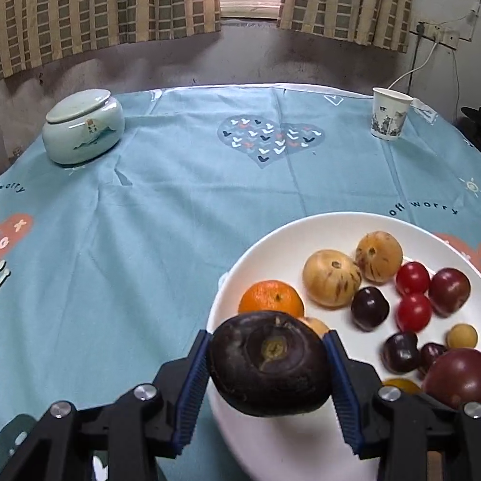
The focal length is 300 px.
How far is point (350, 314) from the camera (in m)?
0.229
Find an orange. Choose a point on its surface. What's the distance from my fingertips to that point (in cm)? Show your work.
Where the fingertips would meet: pixel (265, 338), depth ≈ 13.1 cm
Orange: pixel (265, 295), depth ≈ 19.3 cm
Ahead = object depth − fingertip depth = 19.3 − 13.1 = 6.2 cm
Right of the fingertips ≈ 0.0 cm
Down from the fingertips ≈ -1.2 cm
Distance = √(ahead² + right² + down²) = √(6.2² + 0.0² + (-1.2)²) = 6.3 cm
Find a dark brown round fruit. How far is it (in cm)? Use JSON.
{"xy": [270, 367], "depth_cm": 9.9}
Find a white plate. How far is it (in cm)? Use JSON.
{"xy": [299, 458], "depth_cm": 15.6}
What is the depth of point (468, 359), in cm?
11.0
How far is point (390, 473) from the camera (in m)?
0.048
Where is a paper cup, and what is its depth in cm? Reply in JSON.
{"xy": [390, 104], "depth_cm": 40.7}
